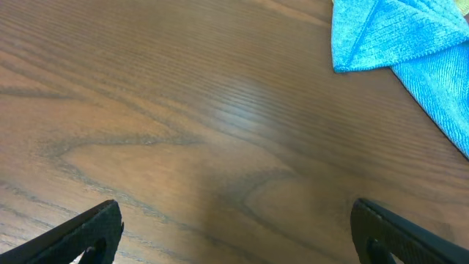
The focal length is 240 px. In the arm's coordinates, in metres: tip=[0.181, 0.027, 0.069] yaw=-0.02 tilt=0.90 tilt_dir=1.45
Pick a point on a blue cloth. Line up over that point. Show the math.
Blue cloth: pixel (406, 35)
Going straight down, the gripper lands at: (216, 232)
Error right in the picture ≈ 0.186 m
Error up in the picture ≈ 0.189 m
Picture right, in the arm's axes = (cos(yaw), sin(yaw)) = (cos(-0.02), sin(-0.02)) = (1.000, -0.020)
Picture up, in the arm's axes = (-sin(yaw), cos(yaw)) = (0.020, 1.000)
Move = error right * picture right + error up * picture up = 0.186 * (1.000, -0.020) + 0.189 * (0.020, 1.000) = (0.190, 0.185) m
Goal = tip + move = (0.181, 0.027) + (0.190, 0.185) = (0.371, 0.212) m
Length of the move = sqrt(0.190^2 + 0.185^2) = 0.265 m
Lined up to begin with (within 0.02 m)? 0.265 >= 0.02, so no
